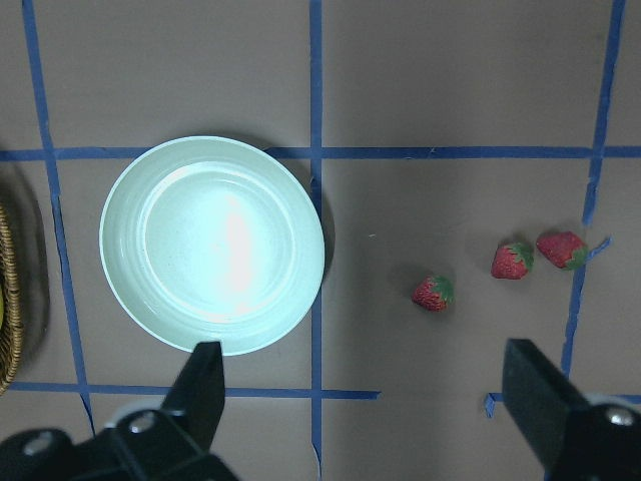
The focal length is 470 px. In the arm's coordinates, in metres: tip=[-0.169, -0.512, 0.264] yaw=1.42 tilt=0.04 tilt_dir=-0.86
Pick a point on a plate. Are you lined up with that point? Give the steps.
Plate: pixel (212, 248)
Going straight down, the gripper lands at: (355, 213)
Gap right in the image ≈ -0.129 m
Gap up in the image ≈ -0.030 m
Image right, in the arm's axes = (cos(yaw), sin(yaw)) = (cos(1.42), sin(1.42)) = (0.150, 0.989)
Image up, in the arm's axes = (-sin(yaw), cos(yaw)) = (-0.989, 0.150)
Move = gap right × image right + gap up × image up = -0.129 × (0.150, 0.989) + (-0.030) × (-0.989, 0.150) = (0.010, -0.132) m
Goal = tip + move = (-0.169, -0.512) + (0.010, -0.132) = (-0.159, -0.644) m
Length of the move = √(0.010² + (-0.132)²) = 0.132 m
Lined up (within 0.02 m)? 0.132 ≥ 0.02, so no
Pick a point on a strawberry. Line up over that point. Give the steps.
Strawberry: pixel (435, 293)
Going straight down, the gripper lands at: (355, 213)
Gap right in the image ≈ 0.069 m
Gap up in the image ≈ -0.066 m
Image right, in the arm's axes = (cos(yaw), sin(yaw)) = (cos(1.42), sin(1.42)) = (0.150, 0.989)
Image up, in the arm's axes = (-sin(yaw), cos(yaw)) = (-0.989, 0.150)
Move = gap right × image right + gap up × image up = 0.069 × (0.150, 0.989) + (-0.066) × (-0.989, 0.150) = (0.076, 0.058) m
Goal = tip + move = (-0.169, -0.512) + (0.076, 0.058) = (-0.093, -0.454) m
Length of the move = √(0.076² + 0.058²) = 0.096 m
Lined up to begin with (within 0.02 m)? 0.096 ≥ 0.02, so no
